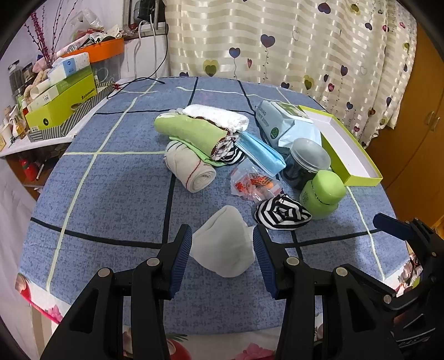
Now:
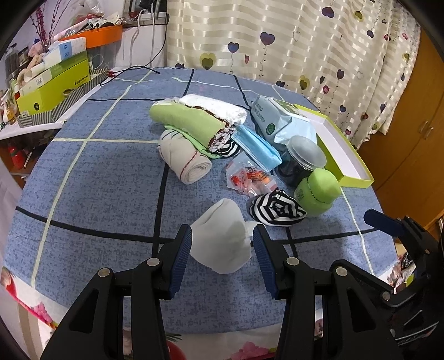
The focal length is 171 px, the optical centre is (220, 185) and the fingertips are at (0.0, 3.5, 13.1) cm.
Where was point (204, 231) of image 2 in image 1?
[208, 237]
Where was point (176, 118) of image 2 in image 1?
[179, 129]
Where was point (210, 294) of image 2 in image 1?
[215, 297]
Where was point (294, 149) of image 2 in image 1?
[296, 152]
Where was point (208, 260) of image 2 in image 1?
[213, 265]
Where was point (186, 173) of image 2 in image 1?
[191, 182]
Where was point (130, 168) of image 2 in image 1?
[138, 179]
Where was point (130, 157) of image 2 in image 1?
[139, 169]
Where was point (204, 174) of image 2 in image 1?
[209, 181]
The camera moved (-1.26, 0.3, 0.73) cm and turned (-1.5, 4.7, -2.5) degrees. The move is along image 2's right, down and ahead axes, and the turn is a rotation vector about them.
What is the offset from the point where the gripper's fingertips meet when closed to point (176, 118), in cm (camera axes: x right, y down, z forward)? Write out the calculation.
Same point in image 1: (179, 129)
Lens distortion: too large to triangulate
Depth ≈ 20.1 cm
Right of the camera ≈ -5.7 cm
Down from the camera ≈ -8.7 cm
Offset = (right, down, depth) - fingertips = (-5.7, -8.7, 20.1) - (0.0, 3.5, 13.1) = (-5.7, -12.2, 7.0) cm
Between the fingers? no
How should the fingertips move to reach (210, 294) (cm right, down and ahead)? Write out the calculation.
Same point in image 1: (215, 297)
Lens distortion: noticeable, but triangulation still works here
With the camera's turn undone = (215, 297) rotated by (1.5, -4.7, 2.5) degrees = (196, 291)
Shift in x = 196 - 210 = -14 px
Pixels from centre = 196 - 220 = -24 px
Depth = (focal length * move right - pixels from centre * move ahead) / shift = (171 * (-1.26) - (-24) * 0.73) / (-14) = (-215.46 - (-17.52)) / (-14) = -197.94 / (-14) = 14.1 cm
Right of the camera ≈ -1.0 cm
Down from the camera ≈ 10.6 cm
Offset = (right, down, depth) - fingertips = (-1.0, 10.6, 14.1) - (0.0, 3.5, 13.1) = (-1.0, 7.1, 1.0) cm
Between the fingers? no
